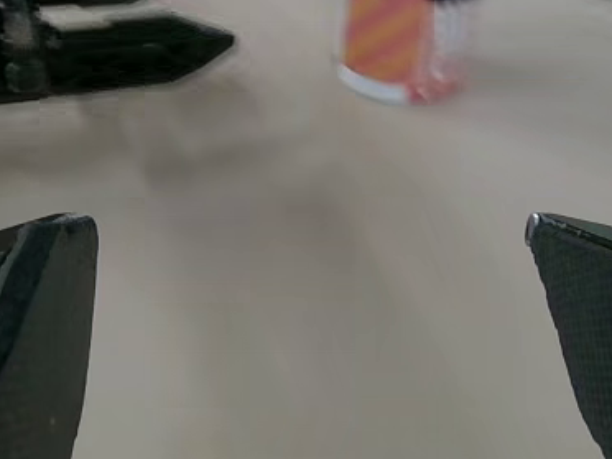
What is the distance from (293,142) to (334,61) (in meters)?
0.08

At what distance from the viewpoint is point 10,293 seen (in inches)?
2.61

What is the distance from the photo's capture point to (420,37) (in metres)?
0.30

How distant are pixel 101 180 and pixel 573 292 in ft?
0.71

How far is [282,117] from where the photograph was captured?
0.31 meters

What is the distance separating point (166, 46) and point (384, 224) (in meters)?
0.11

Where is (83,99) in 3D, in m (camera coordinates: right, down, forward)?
(-0.111, -0.065, 0.311)

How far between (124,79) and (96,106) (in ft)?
0.21

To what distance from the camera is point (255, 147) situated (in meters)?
0.29

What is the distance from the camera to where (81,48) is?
238mm

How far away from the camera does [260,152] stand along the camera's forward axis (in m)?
0.29

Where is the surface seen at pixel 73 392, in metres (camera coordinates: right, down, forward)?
(-0.030, 0.021, 0.083)

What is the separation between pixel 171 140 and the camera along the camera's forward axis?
292 mm

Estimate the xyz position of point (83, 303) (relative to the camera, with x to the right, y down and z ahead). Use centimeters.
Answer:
(-3.2, 1.0, 9.1)

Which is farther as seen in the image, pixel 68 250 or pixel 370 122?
pixel 370 122

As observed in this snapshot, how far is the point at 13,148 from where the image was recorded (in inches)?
11.14

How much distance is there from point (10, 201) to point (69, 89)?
0.05 meters

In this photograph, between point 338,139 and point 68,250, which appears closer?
point 68,250

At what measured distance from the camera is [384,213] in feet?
0.85
